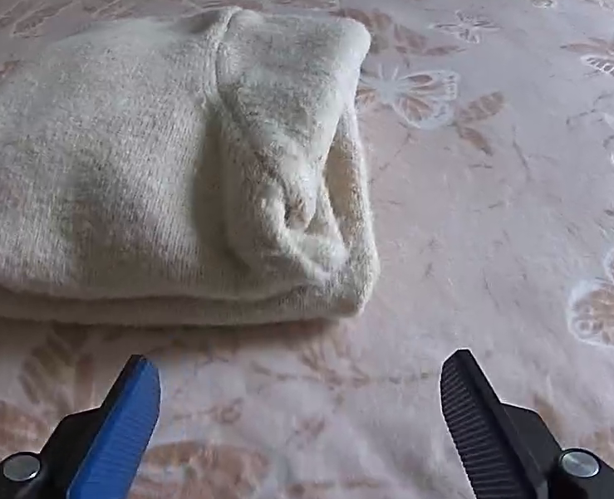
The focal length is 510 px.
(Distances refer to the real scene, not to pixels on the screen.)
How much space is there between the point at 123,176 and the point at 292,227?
0.262 ft

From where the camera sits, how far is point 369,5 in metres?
0.480

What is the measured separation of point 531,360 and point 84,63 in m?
0.295

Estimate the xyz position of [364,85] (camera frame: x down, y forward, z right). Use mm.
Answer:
(-125, 377, 44)

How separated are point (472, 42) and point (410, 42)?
0.059 metres

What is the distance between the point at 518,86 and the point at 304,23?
7.09 inches

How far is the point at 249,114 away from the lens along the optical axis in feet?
0.799

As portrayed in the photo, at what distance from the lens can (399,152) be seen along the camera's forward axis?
323mm

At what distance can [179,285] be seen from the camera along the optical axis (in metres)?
0.211

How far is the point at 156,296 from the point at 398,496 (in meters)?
0.136

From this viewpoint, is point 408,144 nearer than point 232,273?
No

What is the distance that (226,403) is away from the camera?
217 millimetres

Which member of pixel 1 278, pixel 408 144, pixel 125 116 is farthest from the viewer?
pixel 408 144

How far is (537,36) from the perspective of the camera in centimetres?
43.6

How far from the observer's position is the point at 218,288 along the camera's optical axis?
213 millimetres

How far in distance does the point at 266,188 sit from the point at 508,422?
143 millimetres

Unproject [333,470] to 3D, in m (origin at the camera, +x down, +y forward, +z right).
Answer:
(0.091, 0.199, 0.011)

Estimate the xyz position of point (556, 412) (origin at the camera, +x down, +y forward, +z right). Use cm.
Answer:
(7.4, 20.6, 11.3)

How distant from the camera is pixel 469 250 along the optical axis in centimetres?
26.7

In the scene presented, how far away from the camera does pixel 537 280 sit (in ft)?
0.825

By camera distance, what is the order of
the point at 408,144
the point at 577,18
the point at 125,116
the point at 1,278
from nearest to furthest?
the point at 1,278
the point at 125,116
the point at 408,144
the point at 577,18

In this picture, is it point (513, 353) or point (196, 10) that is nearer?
point (513, 353)

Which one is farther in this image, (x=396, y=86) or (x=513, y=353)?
(x=396, y=86)
